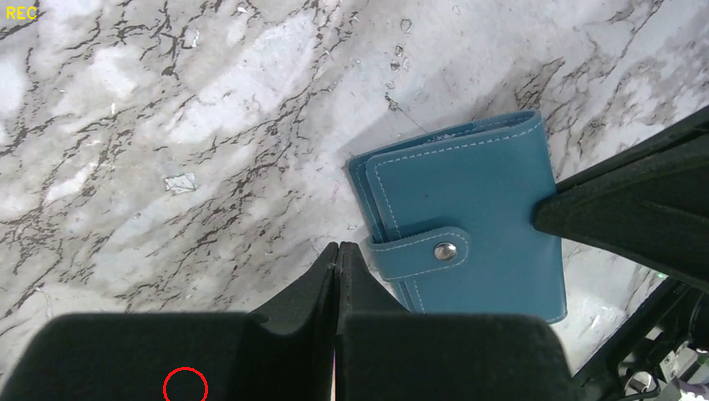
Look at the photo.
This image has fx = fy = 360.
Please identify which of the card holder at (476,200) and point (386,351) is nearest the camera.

point (386,351)

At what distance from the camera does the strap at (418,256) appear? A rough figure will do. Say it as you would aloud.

one hundred sixty-two millimetres

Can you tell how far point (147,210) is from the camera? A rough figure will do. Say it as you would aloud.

one hundred forty-three millimetres

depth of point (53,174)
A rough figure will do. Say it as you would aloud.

one hundred thirty millimetres

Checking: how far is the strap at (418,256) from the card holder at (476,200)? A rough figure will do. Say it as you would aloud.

thirty-five millimetres

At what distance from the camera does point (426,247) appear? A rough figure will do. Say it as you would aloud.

one hundred fifty-nine millimetres

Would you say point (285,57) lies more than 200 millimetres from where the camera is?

nope

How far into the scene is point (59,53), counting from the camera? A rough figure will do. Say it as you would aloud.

one hundred twenty-three millimetres

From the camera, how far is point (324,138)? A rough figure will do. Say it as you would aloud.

one hundred sixty-three millimetres

